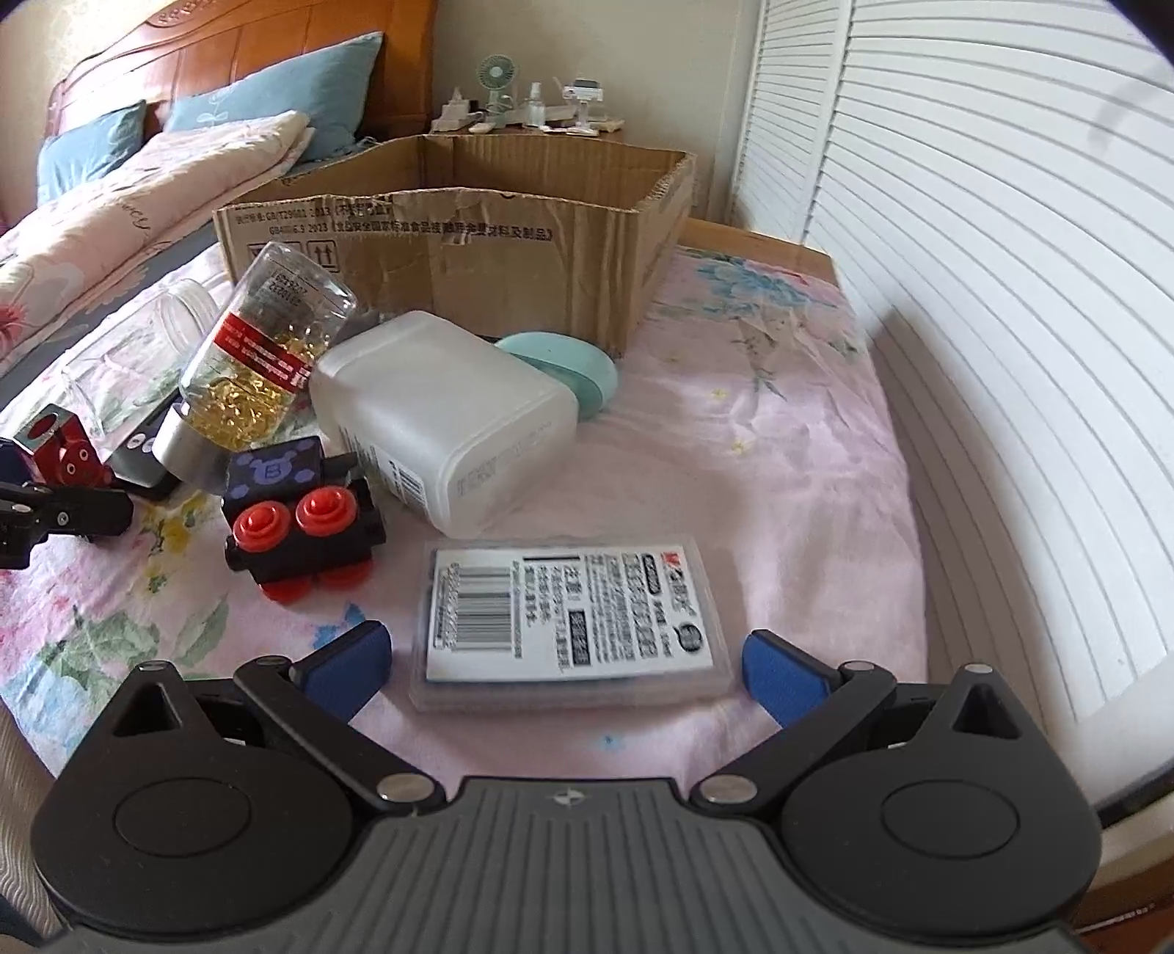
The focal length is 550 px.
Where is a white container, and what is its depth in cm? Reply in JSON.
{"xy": [441, 419], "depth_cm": 16.3}
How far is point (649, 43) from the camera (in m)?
1.063
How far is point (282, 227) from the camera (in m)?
0.239
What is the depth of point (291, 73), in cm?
89.5
